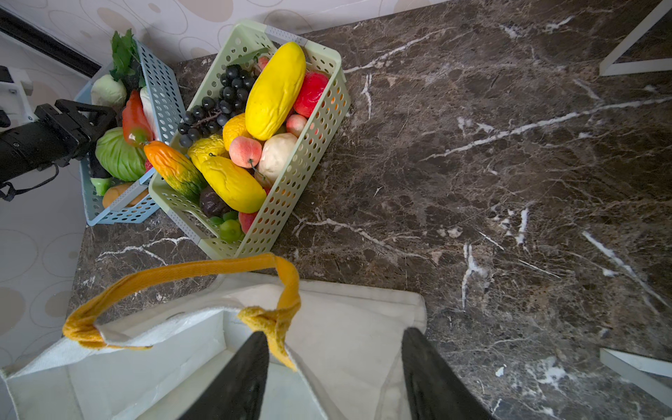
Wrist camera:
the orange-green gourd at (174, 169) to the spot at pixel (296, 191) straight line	18 centimetres
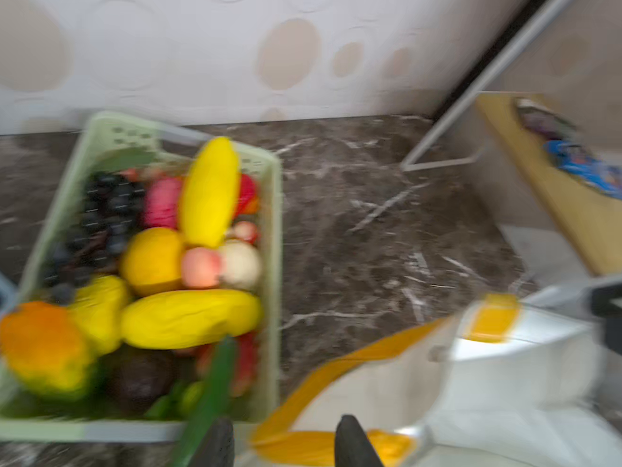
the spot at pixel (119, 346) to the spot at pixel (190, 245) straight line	11 centimetres
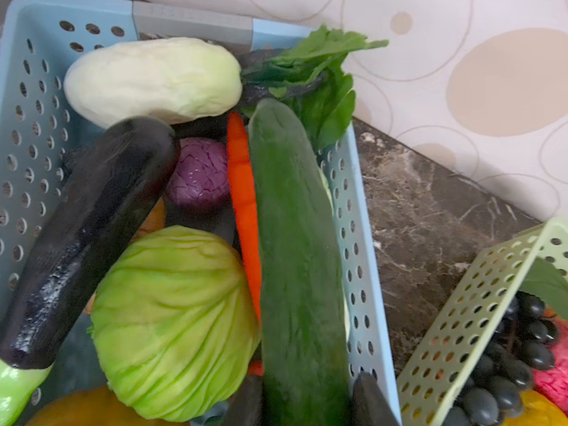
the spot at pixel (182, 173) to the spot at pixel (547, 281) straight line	29 centimetres
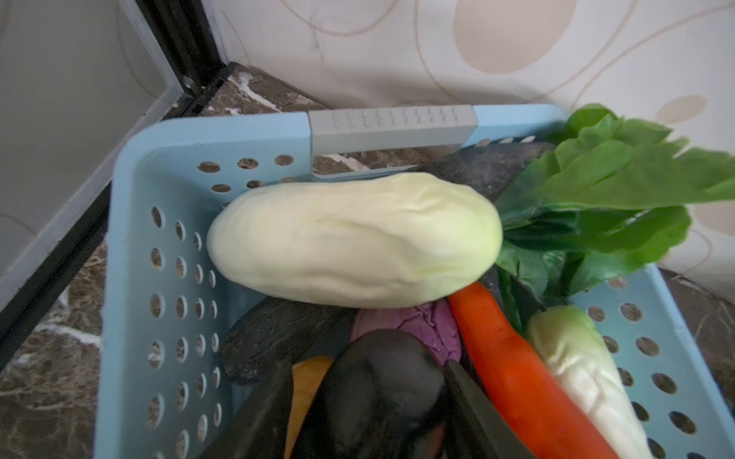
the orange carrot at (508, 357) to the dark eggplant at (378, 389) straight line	7 centimetres
